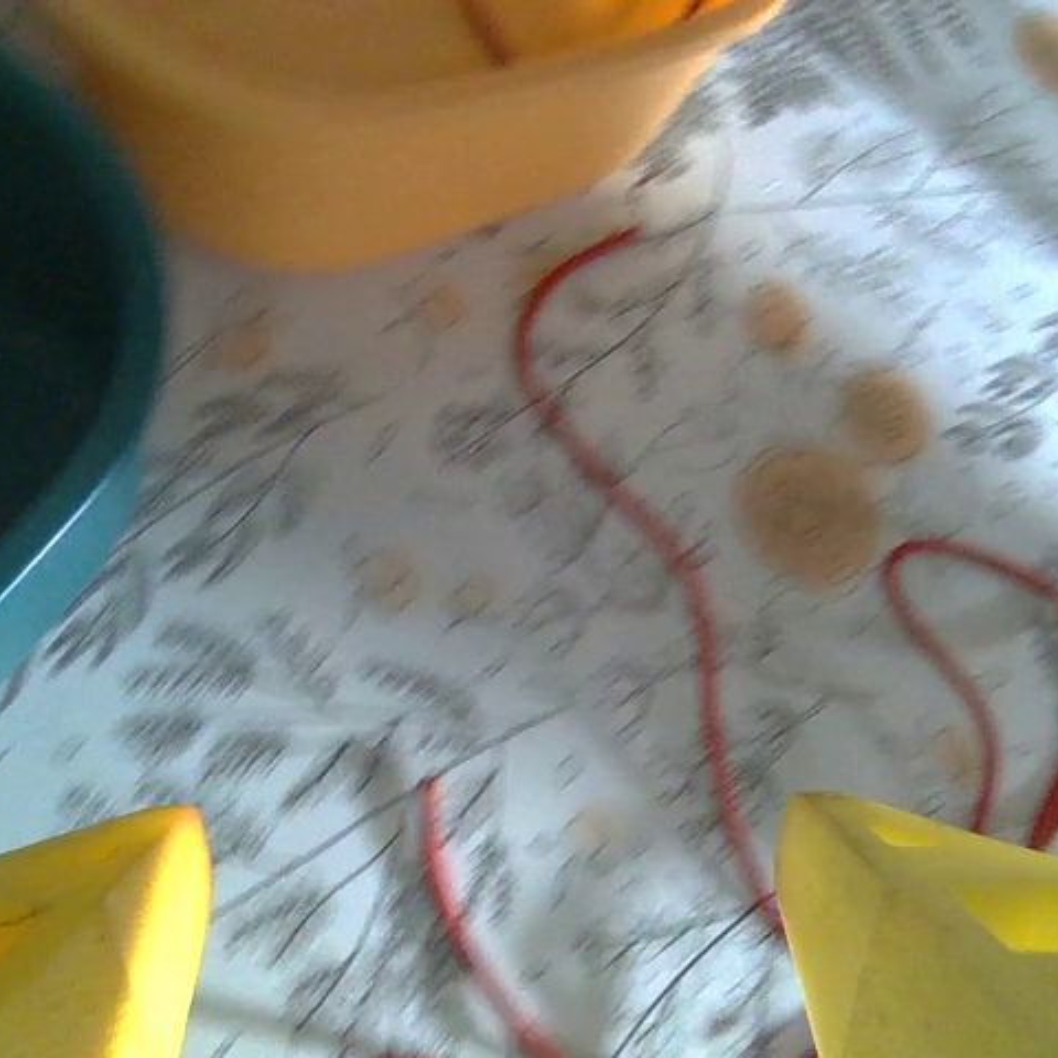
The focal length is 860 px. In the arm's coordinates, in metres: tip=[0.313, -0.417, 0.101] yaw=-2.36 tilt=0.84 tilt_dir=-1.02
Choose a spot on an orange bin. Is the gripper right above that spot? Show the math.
Orange bin: at (305, 133)
Going straight down, the gripper lands at: (391, 848)
Error right in the image: about -0.026 m
Error up in the image: about 0.107 m
Image right, in the arm's axes = (cos(yaw), sin(yaw)) = (cos(-2.36), sin(-2.36)) = (-0.710, -0.704)
Image up, in the arm's axes = (-sin(yaw), cos(yaw)) = (0.704, -0.710)
Move = error right * image right + error up * image up = -0.026 * (-0.710, -0.704) + 0.107 * (0.704, -0.710) = (0.094, -0.058) m
Goal = tip + move = (0.313, -0.417) + (0.094, -0.058) = (0.407, -0.475) m
Distance to move = sqrt(0.094^2 + (-0.058)^2) = 0.110 m
Lined up (within 0.02 m)? 0.110 >= 0.02, so no
